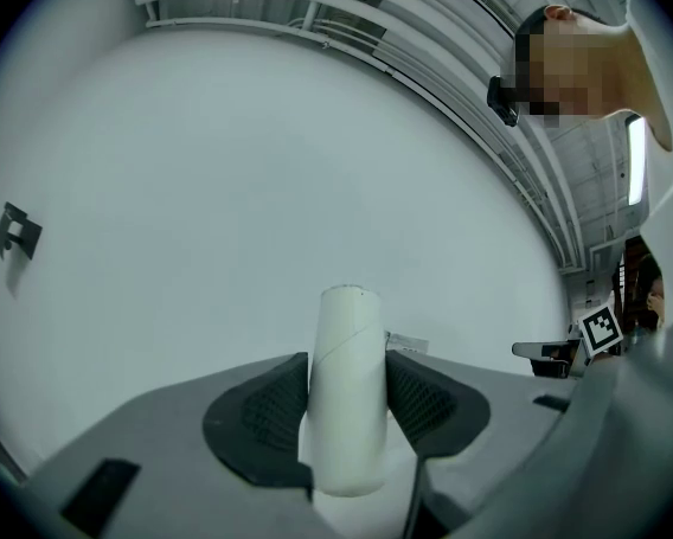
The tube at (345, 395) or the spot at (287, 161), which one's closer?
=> the tube at (345, 395)
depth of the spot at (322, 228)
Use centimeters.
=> 40.9 centimeters
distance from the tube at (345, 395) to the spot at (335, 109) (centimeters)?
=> 79.4 centimeters
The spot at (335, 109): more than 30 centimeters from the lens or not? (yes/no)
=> yes
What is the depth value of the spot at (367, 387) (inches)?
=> 3.8 inches
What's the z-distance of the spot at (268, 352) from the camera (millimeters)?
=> 319 millimeters
